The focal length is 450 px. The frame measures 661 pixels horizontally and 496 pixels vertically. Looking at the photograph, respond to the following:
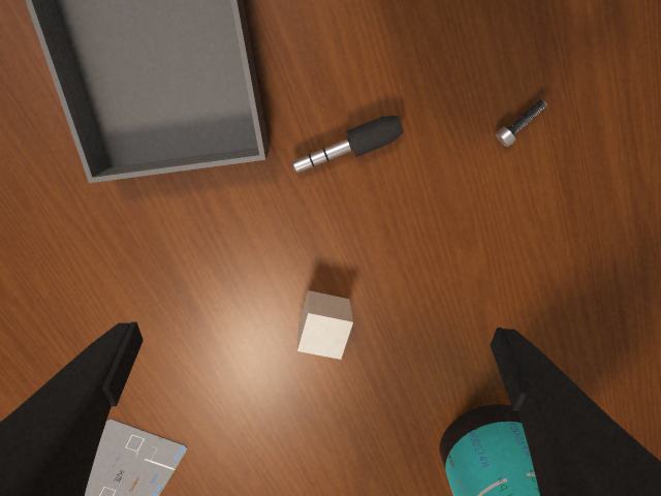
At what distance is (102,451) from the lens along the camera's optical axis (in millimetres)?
293

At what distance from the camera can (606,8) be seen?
20.4 centimetres

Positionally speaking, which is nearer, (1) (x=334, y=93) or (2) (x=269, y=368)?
(1) (x=334, y=93)

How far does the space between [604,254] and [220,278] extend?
0.217 meters

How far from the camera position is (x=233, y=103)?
209 mm

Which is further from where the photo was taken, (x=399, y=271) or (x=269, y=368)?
(x=269, y=368)

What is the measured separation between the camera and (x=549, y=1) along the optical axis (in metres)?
0.201

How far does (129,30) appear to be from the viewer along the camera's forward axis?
195 mm

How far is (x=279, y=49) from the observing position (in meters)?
0.204

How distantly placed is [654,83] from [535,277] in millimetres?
112

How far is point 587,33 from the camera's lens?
8.16 inches

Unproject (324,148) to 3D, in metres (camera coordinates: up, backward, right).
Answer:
(0.048, -0.215, -0.003)

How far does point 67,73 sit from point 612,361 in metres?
0.339

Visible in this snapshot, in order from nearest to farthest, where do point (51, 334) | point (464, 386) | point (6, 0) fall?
1. point (6, 0)
2. point (51, 334)
3. point (464, 386)

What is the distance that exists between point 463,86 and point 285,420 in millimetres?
224

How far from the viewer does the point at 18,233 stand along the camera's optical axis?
232mm

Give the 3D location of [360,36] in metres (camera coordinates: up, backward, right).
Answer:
(0.096, -0.203, 0.014)
